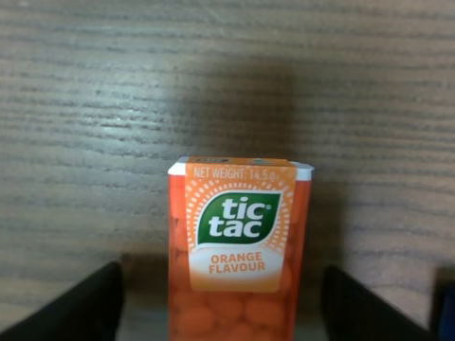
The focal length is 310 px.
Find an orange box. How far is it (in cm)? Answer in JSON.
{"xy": [238, 197], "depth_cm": 7.0}
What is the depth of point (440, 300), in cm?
10.0
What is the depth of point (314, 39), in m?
0.088
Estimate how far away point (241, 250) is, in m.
0.072
